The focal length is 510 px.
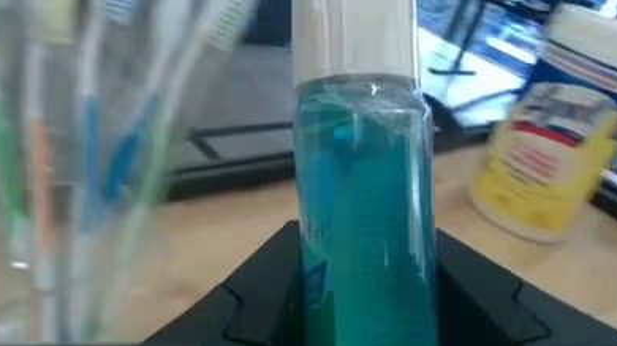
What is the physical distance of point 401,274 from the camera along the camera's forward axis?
78 mm

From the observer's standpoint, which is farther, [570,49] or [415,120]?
[570,49]

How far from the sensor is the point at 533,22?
4.174 meters

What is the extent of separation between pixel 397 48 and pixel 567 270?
0.464 meters

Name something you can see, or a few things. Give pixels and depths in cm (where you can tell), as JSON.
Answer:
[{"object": "white-capped teal bottle", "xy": [363, 210], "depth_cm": 7.9}, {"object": "toothbrushes", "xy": [95, 130]}]

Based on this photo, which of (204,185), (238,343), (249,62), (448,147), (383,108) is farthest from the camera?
(249,62)

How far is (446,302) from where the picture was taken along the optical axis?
3.12 inches

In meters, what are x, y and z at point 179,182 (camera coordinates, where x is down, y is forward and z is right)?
(0.007, 0.382, -0.096)

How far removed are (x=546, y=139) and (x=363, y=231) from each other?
44.2 centimetres

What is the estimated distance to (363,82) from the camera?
0.273ft

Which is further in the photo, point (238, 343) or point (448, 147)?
point (448, 147)

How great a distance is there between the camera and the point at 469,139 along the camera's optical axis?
67.8 centimetres

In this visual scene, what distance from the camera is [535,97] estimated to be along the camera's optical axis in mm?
470

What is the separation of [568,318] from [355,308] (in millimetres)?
29

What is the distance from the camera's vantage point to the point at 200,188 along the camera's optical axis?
1.305 ft

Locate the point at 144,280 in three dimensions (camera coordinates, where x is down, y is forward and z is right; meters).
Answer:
(0.064, 0.308, -0.097)

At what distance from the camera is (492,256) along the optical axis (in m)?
0.456
